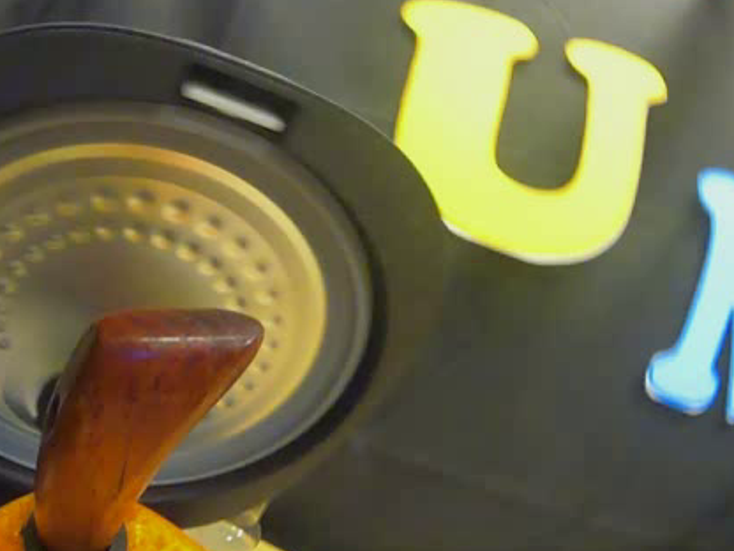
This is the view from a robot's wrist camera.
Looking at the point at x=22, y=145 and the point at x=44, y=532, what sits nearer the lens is the point at x=44, y=532.
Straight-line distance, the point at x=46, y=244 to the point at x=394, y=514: 619 mm.
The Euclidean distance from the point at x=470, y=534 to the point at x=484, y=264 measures 361 mm.
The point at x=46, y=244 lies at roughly 146 mm from the camera.
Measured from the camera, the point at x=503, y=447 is 650 mm away.
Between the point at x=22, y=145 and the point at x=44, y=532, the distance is 109 mm.
